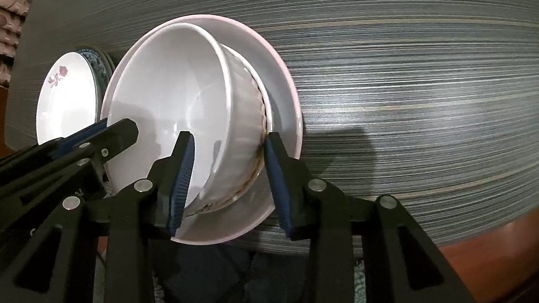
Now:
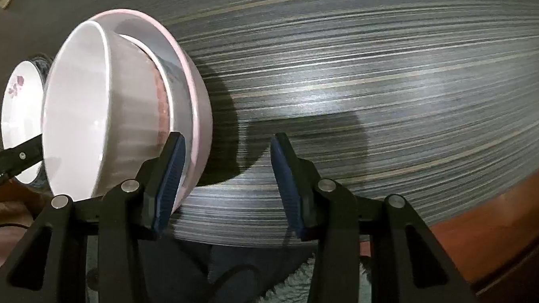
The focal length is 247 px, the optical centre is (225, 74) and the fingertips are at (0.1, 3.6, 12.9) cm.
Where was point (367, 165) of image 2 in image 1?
[386, 185]
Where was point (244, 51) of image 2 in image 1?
[292, 69]
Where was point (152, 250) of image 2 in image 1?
[194, 256]
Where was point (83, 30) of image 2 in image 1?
[175, 31]
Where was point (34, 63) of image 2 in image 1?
[82, 55]
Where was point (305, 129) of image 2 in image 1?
[332, 148]
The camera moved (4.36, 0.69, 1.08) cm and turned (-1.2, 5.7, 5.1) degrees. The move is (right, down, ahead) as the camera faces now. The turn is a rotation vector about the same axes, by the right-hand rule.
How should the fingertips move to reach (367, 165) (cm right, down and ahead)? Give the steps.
Same point in image 1: (386, 185)
Lens distortion: too large to triangulate
Depth by eye ≈ 13.9 cm
Right of the camera ≈ 9.6 cm
Down from the camera ≈ 6.2 cm
Offset = (right, down, depth) − fingertips = (9.6, 6.2, 13.9) − (0.1, 3.6, 12.9) = (9.5, 2.6, 1.0) cm
If I closed now, would that point be between the fingertips? no
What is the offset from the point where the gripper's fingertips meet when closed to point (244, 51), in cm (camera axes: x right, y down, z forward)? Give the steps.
Same point in image 1: (292, 69)
Lens distortion: too large to triangulate
Depth by eye ≈ 18.4 cm
Right of the camera = (x − centre x) × depth / focal length = (244 − 225) × 18.4 / 247 = 1.4 cm
Down from the camera = (y − centre y) × depth / focal length = (51 − 74) × 18.4 / 247 = -1.7 cm
Offset = (right, down, depth) − fingertips = (1.4, -1.7, 18.4) − (0.1, 3.6, 12.9) = (1.3, -5.3, 5.5) cm
If I closed now, would that point be between the fingertips? no
